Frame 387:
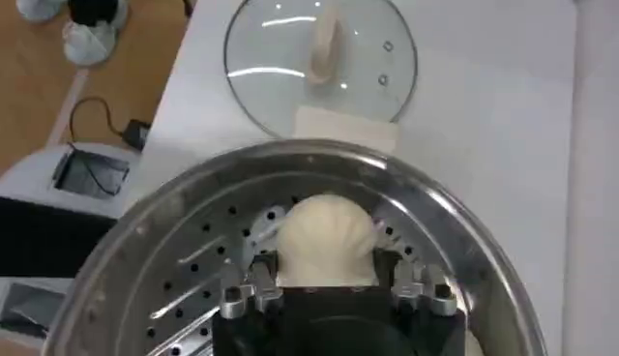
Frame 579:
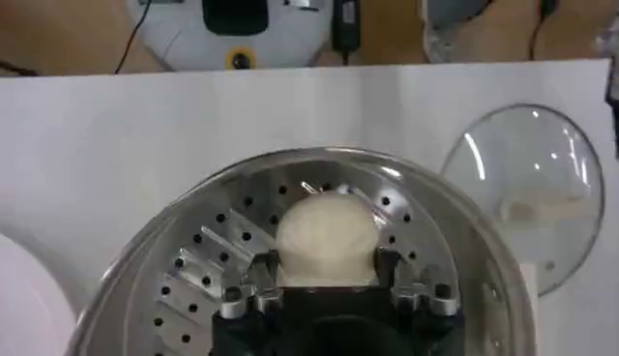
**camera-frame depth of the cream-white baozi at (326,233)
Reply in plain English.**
7.4 inches.

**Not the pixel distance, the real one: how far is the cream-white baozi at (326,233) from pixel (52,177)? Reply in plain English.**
Straight line: 13.4 inches.

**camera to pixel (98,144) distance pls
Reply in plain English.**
14.0 inches, roughly.

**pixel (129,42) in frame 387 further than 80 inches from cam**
No

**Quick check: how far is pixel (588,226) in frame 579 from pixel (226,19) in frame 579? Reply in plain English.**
They're about 34.7 inches apart.

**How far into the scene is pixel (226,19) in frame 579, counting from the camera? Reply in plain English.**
It's 31.9 inches away.

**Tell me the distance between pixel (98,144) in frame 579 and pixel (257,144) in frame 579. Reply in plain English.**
approx 7.1 inches

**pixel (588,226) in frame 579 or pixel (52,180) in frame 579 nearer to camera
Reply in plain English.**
pixel (52,180) in frame 579

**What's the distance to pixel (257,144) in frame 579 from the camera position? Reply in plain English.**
Roughly 15.5 inches from the viewpoint.

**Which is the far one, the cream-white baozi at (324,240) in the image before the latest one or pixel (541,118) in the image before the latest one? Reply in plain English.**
It's pixel (541,118) in the image before the latest one.

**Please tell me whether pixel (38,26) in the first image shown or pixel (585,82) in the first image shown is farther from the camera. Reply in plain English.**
Pixel (38,26) in the first image shown is the farther one.

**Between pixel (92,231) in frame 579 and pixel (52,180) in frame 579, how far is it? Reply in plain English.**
They're about 2.8 inches apart.

